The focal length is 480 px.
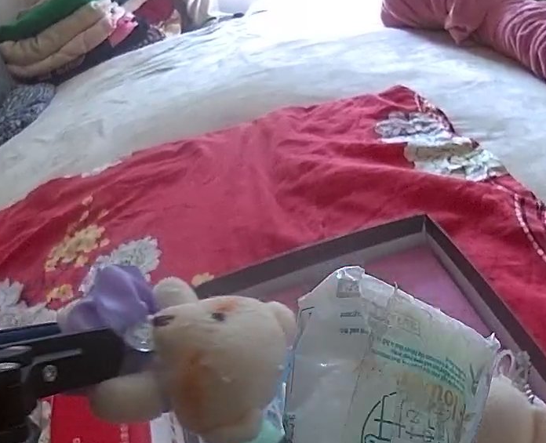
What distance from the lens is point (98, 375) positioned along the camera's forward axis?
155 millimetres

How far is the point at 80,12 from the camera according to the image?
1740mm

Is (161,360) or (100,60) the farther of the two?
(100,60)

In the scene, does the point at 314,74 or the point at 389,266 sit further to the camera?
the point at 314,74

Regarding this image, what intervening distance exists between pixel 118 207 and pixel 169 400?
526 mm

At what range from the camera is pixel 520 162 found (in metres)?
0.51

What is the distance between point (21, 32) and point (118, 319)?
80.68 inches

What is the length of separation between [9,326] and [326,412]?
21.58 inches

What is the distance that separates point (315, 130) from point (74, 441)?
52.3 centimetres

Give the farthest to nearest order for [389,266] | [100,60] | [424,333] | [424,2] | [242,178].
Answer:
[100,60], [424,2], [242,178], [389,266], [424,333]

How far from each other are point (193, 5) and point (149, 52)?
101.1 cm

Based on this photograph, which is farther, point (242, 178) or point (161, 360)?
point (242, 178)

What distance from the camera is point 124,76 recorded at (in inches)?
56.50

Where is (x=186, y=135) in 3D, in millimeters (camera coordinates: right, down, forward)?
(-149, -150, 813)

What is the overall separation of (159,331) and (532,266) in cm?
31.3

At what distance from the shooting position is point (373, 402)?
9.3cm

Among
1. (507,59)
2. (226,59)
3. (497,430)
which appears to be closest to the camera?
(497,430)

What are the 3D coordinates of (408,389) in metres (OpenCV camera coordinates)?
(0.028, 0.035, 0.095)

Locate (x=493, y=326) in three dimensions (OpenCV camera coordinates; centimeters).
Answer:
(15.6, 7.1, 31.3)

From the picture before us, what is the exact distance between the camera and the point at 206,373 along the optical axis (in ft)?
0.50

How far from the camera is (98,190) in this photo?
0.69 metres

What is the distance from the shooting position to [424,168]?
0.54m

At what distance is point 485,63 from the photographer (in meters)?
0.81
